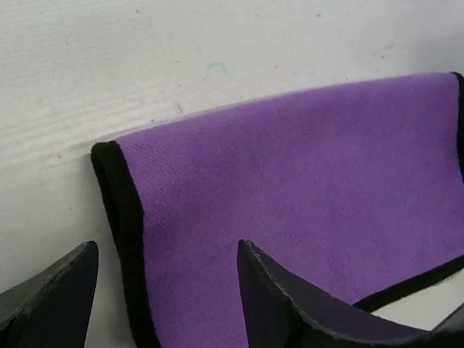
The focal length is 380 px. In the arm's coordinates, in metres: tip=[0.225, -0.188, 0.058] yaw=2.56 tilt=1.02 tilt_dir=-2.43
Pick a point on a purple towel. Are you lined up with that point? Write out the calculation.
Purple towel: at (343, 177)
Going straight down, the gripper lands at: (143, 243)
Gap right in the image: about 0.141 m
Gap up in the image: about 0.040 m
Image right, in the arm's axes = (cos(yaw), sin(yaw)) = (cos(2.56), sin(2.56)) = (-0.836, 0.549)
Image up, in the arm's axes = (-sin(yaw), cos(yaw)) = (-0.549, -0.836)
Move = gap right * image right + gap up * image up = 0.141 * (-0.836, 0.549) + 0.040 * (-0.549, -0.836) = (-0.140, 0.044) m
Target = tip + move = (0.225, -0.188) + (-0.140, 0.044) = (0.085, -0.144) m
Length of the move = sqrt((-0.140)^2 + 0.044^2) = 0.147 m
Lined up (within 0.02 m)? 0.147 >= 0.02, so no
